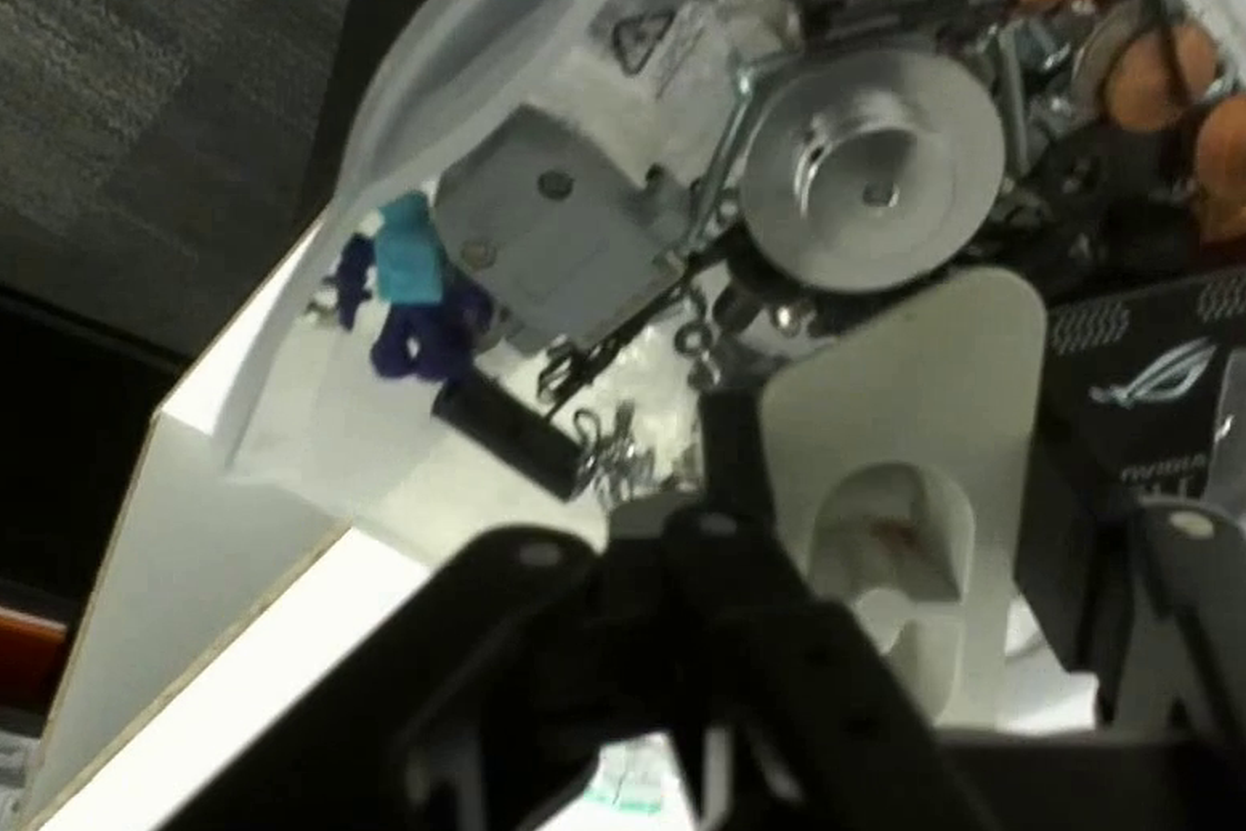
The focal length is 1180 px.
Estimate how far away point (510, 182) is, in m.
0.19
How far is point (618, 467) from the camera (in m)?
0.23
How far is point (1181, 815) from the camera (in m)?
0.09
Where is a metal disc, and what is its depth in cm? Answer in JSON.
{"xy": [874, 170], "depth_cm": 19.0}
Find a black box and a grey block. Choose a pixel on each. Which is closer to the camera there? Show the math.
Black box: at (1148, 376), depth ~ 21.6 cm
Grey block: at (557, 223), depth ~ 19.1 cm
Comparison: 19.1 < 21.6
Closer: grey block
